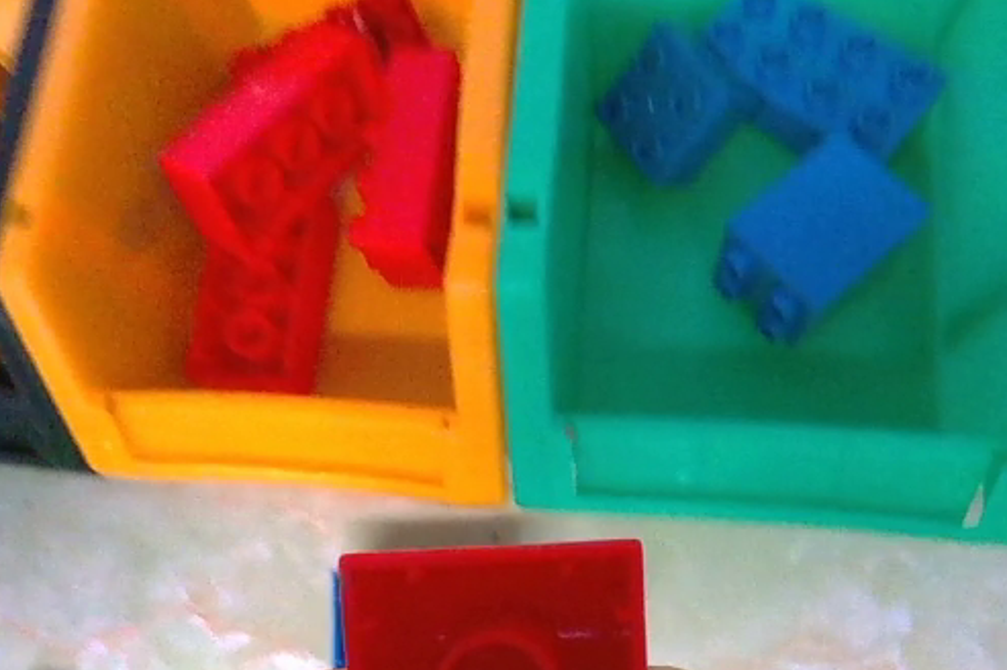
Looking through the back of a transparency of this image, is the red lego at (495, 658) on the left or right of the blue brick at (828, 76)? right
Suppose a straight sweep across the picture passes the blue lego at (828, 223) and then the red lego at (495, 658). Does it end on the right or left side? left
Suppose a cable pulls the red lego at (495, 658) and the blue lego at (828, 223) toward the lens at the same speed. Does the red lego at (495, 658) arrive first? yes
